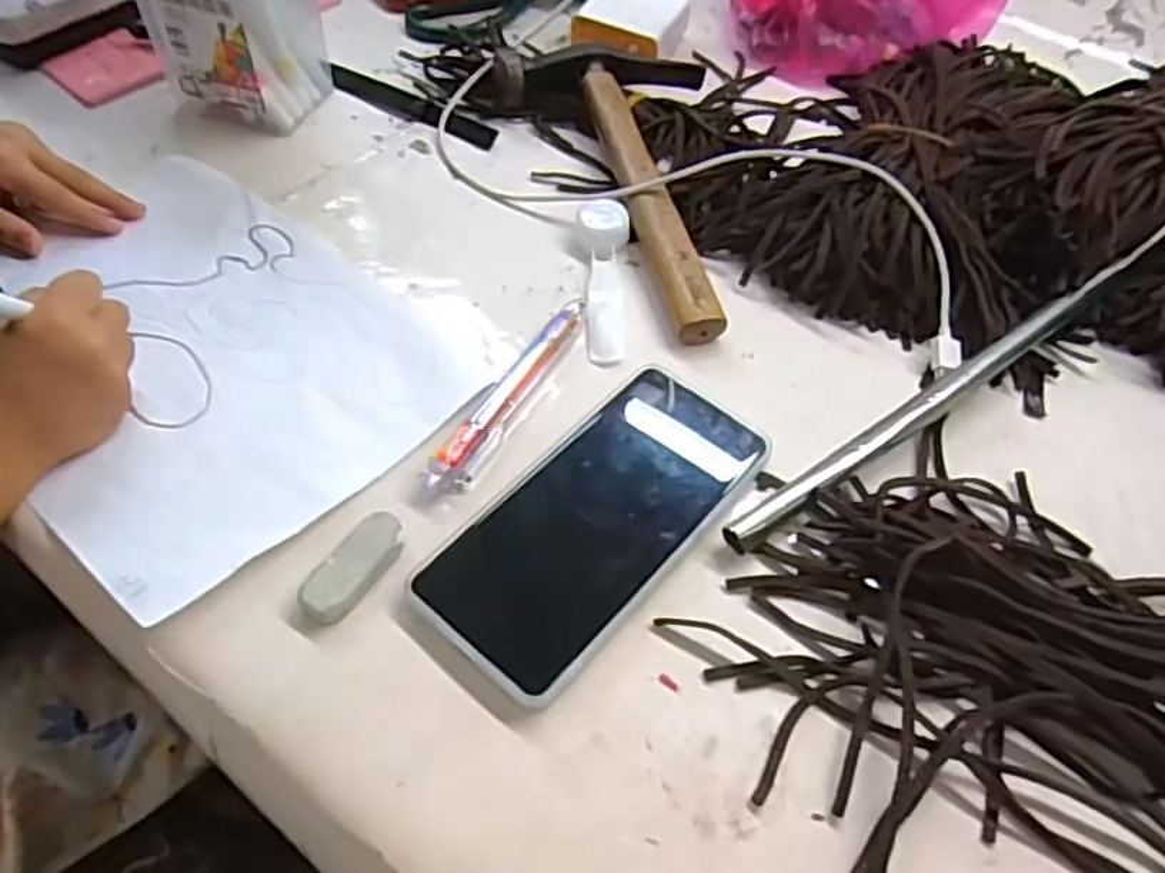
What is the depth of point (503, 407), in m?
0.395
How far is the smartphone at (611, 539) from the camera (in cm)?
36.2
